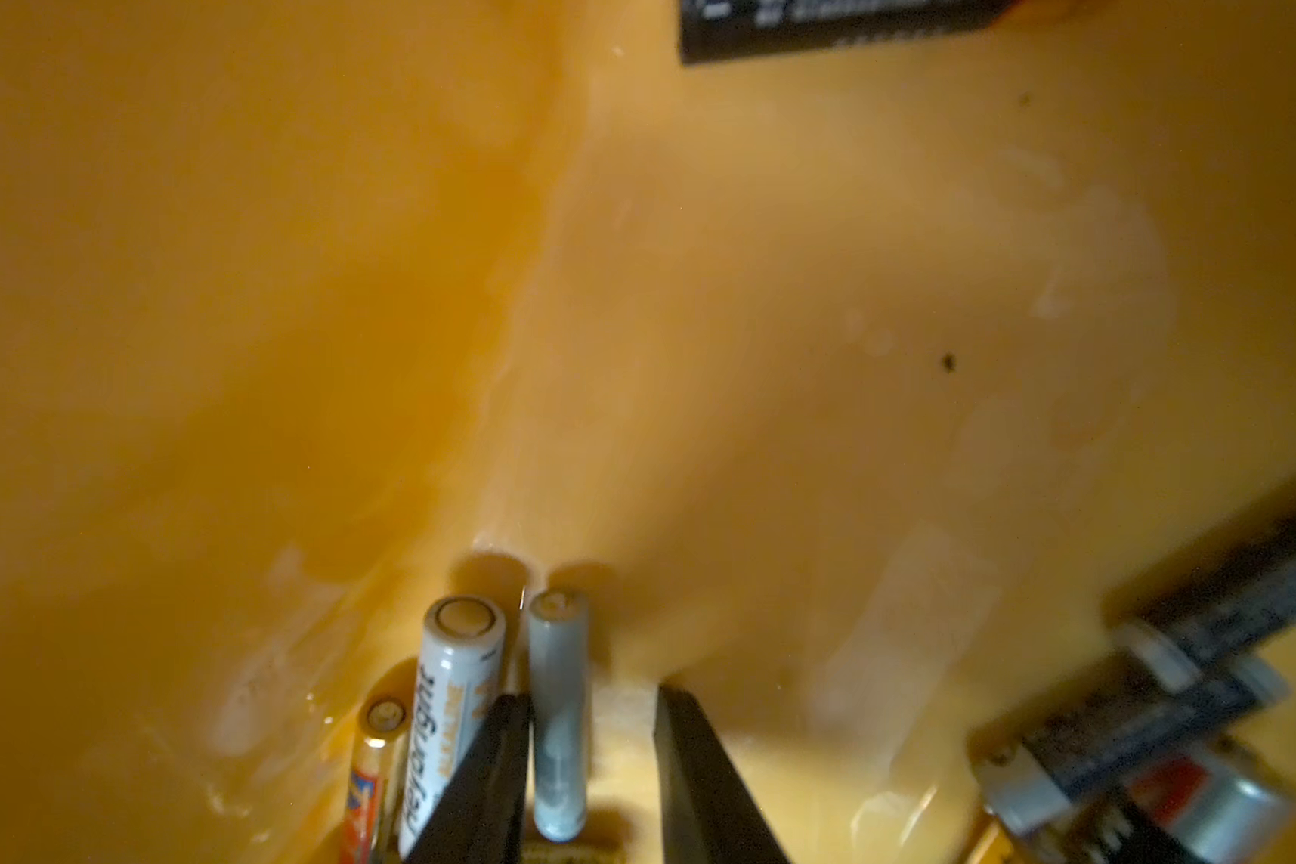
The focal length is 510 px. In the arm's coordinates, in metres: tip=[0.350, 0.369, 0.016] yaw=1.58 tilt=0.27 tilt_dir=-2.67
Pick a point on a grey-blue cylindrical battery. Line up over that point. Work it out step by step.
Grey-blue cylindrical battery: at (558, 608)
Where the gripper would land: (588, 721)
Gap right in the picture ≈ -0.006 m
Gap up in the picture ≈ 0.023 m
Picture right, in the arm's axes = (cos(yaw), sin(yaw)) = (cos(1.58), sin(1.58)) = (-0.009, 1.000)
Picture up, in the arm's axes = (-sin(yaw), cos(yaw)) = (-1.000, -0.009)
Move = gap right · picture right + gap up · picture up = -0.006 · (-0.009, 1.000) + 0.023 · (-1.000, -0.009) = (-0.023, -0.006) m
Target = tip + move = (0.350, 0.369) + (-0.023, -0.006) = (0.327, 0.363) m
Length of the move = √((-0.023)² + (-0.006)²) = 0.024 m
Lined up before moving (within 0.02 m)? 0.024 ≥ 0.02, so no
